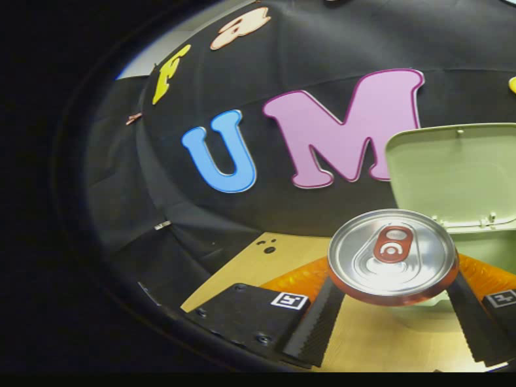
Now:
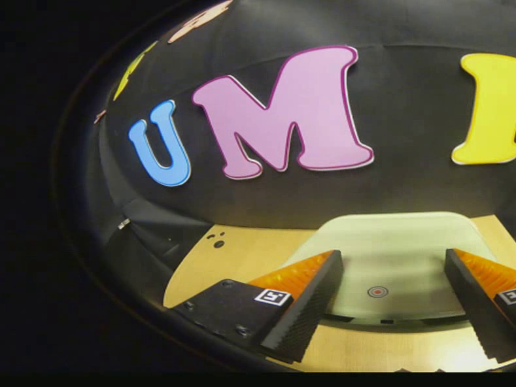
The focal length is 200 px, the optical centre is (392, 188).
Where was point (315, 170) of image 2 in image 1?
[385, 181]
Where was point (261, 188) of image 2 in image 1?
[327, 197]
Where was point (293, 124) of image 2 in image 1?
[368, 139]
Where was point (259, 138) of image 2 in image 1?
[334, 151]
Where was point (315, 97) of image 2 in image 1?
[389, 115]
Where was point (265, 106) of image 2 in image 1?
[342, 121]
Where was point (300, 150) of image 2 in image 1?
[373, 162]
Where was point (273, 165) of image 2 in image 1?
[345, 176]
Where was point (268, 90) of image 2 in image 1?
[344, 107]
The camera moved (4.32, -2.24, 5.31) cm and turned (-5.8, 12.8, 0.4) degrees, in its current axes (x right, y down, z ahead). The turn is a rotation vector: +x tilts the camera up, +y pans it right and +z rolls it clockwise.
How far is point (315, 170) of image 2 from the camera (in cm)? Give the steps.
In image 1: (385, 181)
Lens distortion: too large to triangulate
Estimated depth ≈ 39.2 cm
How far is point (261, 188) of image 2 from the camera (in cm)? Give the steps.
In image 1: (327, 197)
Lens distortion: too large to triangulate
Estimated depth ≈ 41.6 cm
